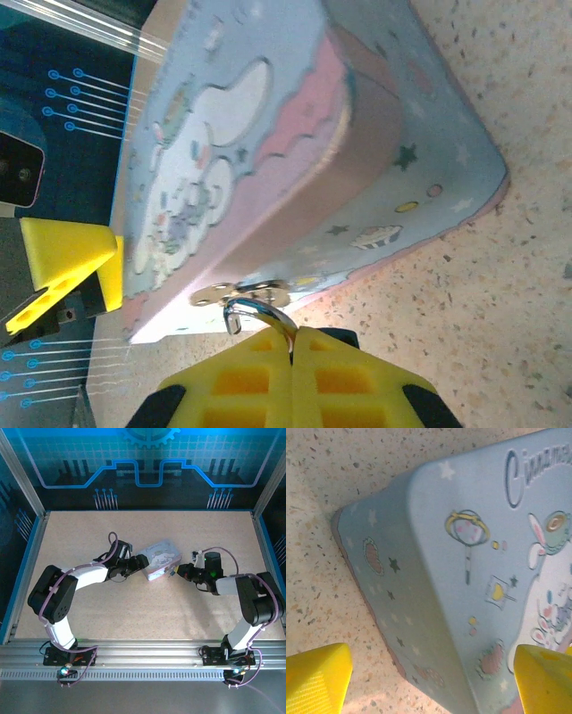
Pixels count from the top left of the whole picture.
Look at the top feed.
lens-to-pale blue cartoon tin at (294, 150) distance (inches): 2.9
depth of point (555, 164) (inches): 3.9
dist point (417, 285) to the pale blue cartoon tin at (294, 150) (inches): 3.2
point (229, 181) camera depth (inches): 3.8
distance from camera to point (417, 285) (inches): 5.1
